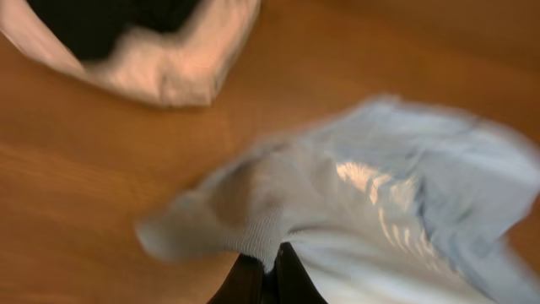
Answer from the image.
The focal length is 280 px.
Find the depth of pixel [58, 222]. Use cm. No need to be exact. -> 36
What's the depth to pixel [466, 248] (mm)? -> 420
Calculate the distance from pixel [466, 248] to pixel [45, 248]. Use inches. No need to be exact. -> 24
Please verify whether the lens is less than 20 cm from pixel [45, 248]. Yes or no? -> no
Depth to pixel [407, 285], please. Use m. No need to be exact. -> 0.38
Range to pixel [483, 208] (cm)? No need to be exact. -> 44
